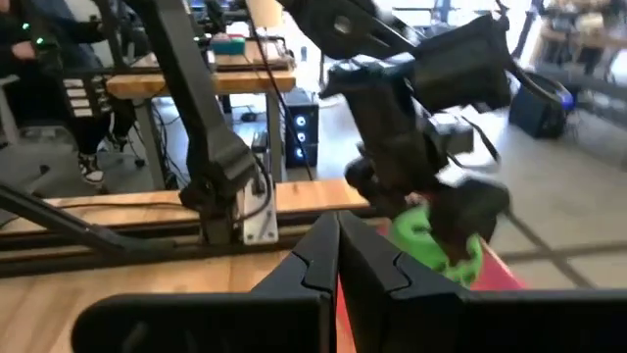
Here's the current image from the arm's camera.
Is the gap between the camera and pixel (529, 38) smaller than 2 m? (yes/no)
Answer: no
How much farther than pixel (551, 231) is pixel (322, 126) from the camera (metres)? Roughly is fine. Number only.
Answer: 1.3
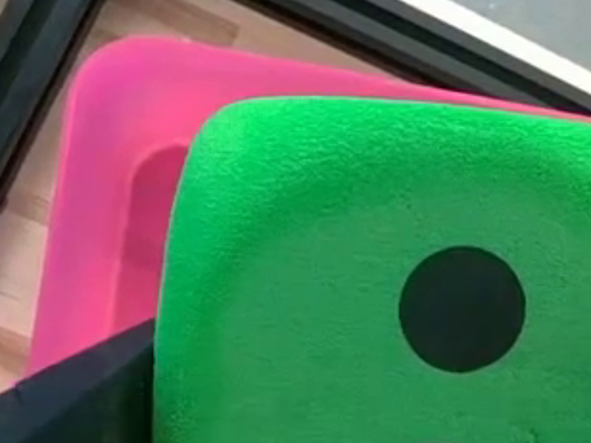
Is the gap between the camera and pixel (570, 2) smaller than 0.8 m? (yes/no)
Answer: no
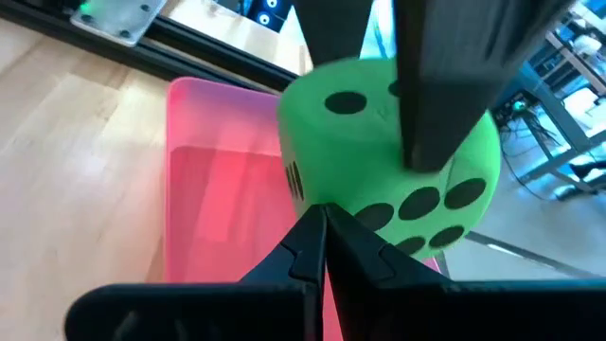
Is the gap between the camera and pixel (236, 273) smaller than 0.11 m? (yes/no)
Answer: no
